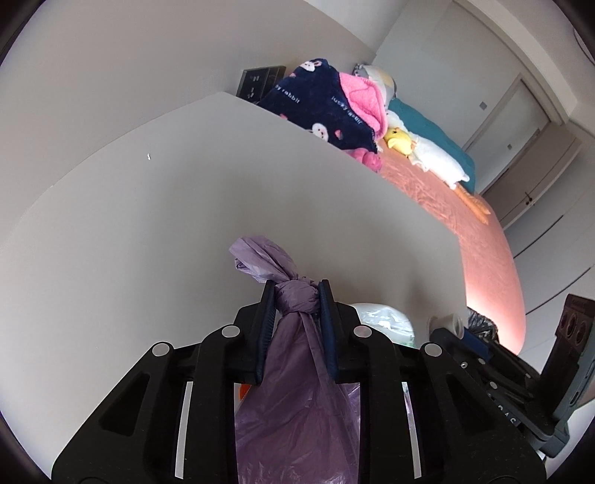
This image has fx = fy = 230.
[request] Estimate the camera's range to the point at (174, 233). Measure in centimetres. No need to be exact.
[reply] 16 centimetres
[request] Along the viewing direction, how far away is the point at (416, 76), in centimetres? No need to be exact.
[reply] 189 centimetres
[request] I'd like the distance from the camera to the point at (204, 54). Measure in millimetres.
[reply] 217 millimetres
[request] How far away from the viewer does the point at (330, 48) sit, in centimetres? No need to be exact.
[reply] 61 centimetres
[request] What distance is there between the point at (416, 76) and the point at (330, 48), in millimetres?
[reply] 2120 millimetres
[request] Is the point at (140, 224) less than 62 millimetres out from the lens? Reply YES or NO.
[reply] NO
